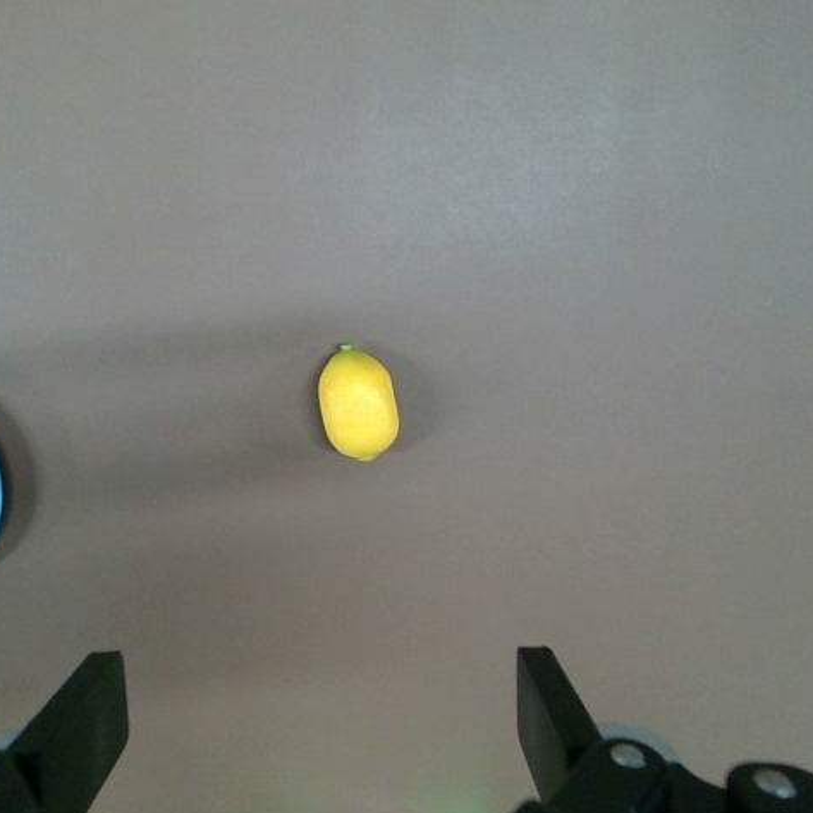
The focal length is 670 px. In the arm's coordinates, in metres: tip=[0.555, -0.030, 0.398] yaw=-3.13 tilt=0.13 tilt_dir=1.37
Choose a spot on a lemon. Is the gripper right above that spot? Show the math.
Lemon: pixel (360, 420)
Going straight down, the gripper lands at: (359, 385)
Gap right in the image ~ 0.000 m
Gap up in the image ~ -0.026 m
Image right, in the arm's axes = (cos(yaw), sin(yaw)) = (cos(-3.13), sin(-3.13)) = (-1.000, -0.012)
Image up, in the arm's axes = (-sin(yaw), cos(yaw)) = (0.012, -1.000)
Move = gap right * image right + gap up * image up = 0.000 * (-1.000, -0.012) + (-0.026) * (0.012, -1.000) = (0.000, 0.026) m
Target = tip + move = (0.555, -0.030) + (0.000, 0.026) = (0.555, -0.004) m
Distance to move = sqrt(0.000**2 + 0.026**2) = 0.026 m
Lined up (within 0.02 m)? 0.026 >= 0.02, so no
